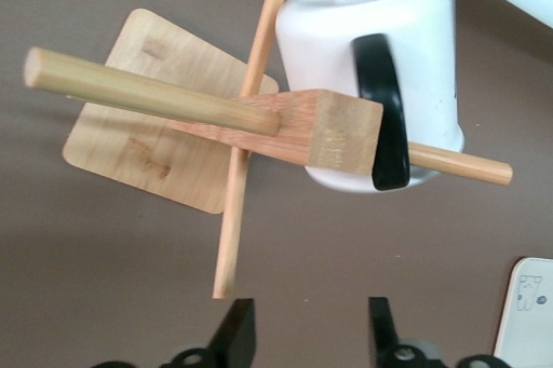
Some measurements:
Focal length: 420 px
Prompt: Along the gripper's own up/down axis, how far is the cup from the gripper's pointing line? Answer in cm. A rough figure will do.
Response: 10 up

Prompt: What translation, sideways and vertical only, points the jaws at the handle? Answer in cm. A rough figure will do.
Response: 3 to the right and 8 up

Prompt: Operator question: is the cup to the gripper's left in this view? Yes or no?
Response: No

